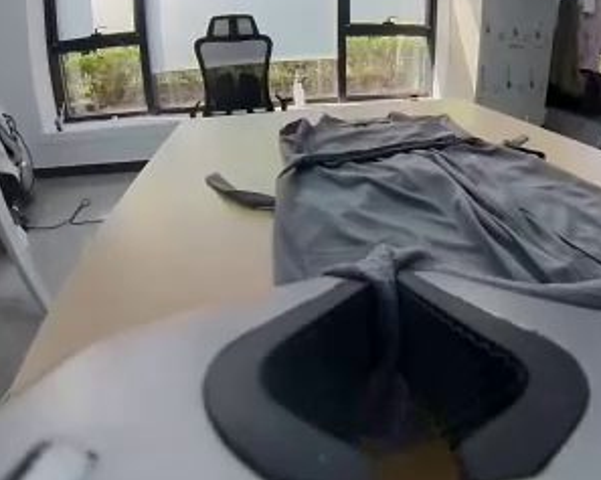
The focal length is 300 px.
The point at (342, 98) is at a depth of 250 cm.
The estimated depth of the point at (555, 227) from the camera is 32 cm.
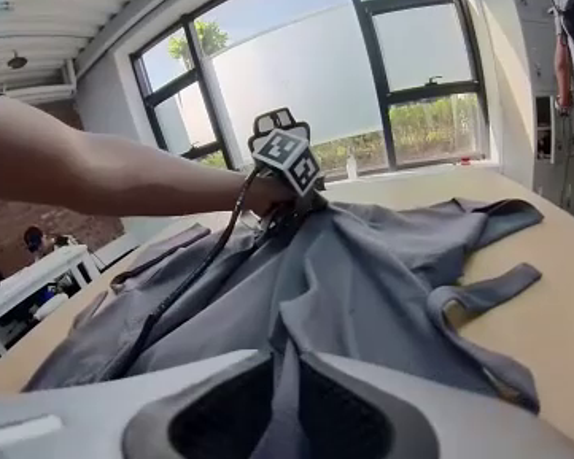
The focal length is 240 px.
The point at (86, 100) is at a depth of 247 cm.
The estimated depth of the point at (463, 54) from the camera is 154 cm.
